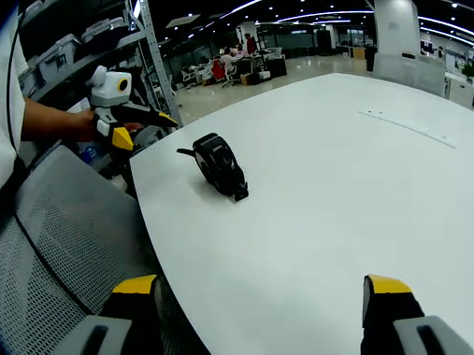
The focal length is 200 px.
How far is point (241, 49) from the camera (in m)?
4.625
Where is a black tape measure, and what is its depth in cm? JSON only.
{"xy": [215, 158], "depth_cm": 27.0}
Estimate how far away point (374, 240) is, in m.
0.201
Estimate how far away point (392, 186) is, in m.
0.258
